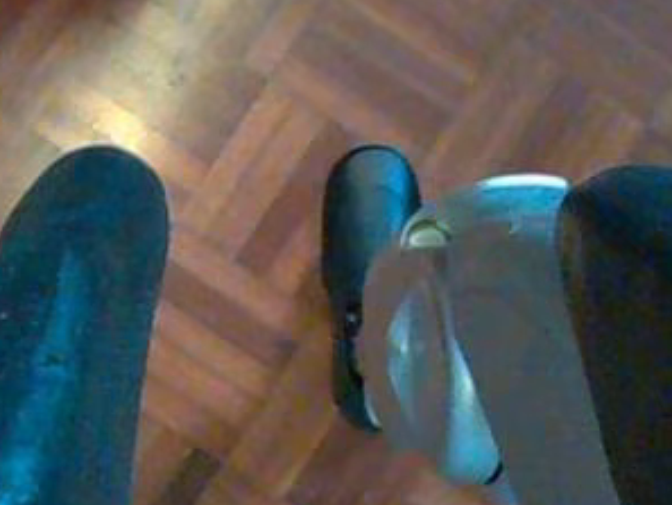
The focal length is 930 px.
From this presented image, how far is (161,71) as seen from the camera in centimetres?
64.4

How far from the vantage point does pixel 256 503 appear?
672mm

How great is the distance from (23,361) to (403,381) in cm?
30.8

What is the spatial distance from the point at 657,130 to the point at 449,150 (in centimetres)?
15.6

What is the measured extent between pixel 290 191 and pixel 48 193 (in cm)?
57.6

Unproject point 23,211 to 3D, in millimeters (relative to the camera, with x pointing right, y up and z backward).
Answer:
(-29, 4, -82)

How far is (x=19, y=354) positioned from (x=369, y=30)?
0.616 meters

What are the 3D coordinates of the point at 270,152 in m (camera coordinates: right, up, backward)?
(-0.049, 0.072, -0.655)

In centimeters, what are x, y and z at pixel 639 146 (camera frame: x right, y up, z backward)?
(22.2, 7.9, -67.5)

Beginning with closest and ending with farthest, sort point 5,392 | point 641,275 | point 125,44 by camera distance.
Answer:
point 5,392 → point 641,275 → point 125,44

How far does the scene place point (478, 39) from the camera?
2.166ft

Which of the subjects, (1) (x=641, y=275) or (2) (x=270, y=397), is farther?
(2) (x=270, y=397)

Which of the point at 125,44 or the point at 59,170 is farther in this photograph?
the point at 125,44

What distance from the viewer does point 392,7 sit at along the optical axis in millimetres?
653

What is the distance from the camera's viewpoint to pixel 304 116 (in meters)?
0.655

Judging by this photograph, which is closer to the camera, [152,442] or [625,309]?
[625,309]

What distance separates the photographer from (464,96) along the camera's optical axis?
66.3 cm

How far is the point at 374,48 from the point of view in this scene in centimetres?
65.5

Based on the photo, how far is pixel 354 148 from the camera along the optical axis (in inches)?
26.03

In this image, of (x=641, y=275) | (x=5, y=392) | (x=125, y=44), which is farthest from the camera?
(x=125, y=44)

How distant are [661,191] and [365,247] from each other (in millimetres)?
523

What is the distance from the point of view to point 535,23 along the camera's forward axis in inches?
26.09

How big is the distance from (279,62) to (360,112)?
70mm
